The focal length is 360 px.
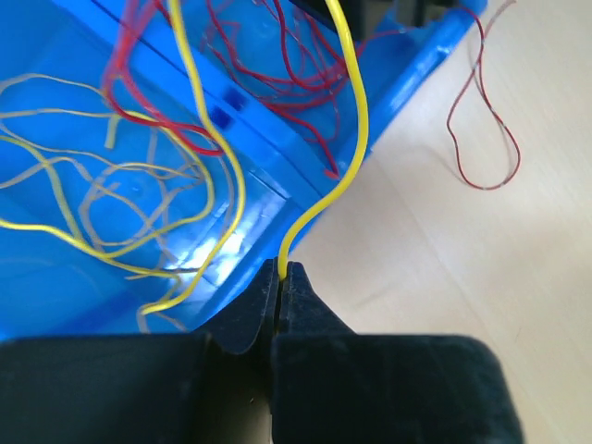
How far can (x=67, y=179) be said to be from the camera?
26.4cm

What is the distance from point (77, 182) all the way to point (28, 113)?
0.06 m

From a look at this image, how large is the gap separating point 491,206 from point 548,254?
61mm

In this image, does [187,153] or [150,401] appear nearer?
[150,401]

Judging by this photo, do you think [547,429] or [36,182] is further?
[547,429]

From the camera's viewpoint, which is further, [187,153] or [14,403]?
[187,153]

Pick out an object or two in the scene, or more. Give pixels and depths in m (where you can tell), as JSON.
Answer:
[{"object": "blue divided bin", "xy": [407, 74], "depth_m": 0.216}, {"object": "single red cable", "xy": [486, 139]}, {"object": "yellow cable", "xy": [362, 121]}]

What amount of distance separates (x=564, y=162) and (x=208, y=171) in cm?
27.5

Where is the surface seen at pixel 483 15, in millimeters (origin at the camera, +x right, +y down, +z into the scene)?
(140, -160, 271)

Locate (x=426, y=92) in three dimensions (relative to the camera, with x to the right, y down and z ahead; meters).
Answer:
(0.097, -0.102, 0.273)

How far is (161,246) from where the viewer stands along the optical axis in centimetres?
27.1

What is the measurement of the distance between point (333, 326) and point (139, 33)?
152 millimetres

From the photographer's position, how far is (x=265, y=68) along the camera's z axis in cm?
26.4

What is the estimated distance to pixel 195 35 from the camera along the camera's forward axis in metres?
0.26

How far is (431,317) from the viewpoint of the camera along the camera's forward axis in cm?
28.4

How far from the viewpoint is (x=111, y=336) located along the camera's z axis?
35 millimetres

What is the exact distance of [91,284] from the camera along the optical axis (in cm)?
25.5

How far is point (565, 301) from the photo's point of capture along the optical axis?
287 millimetres
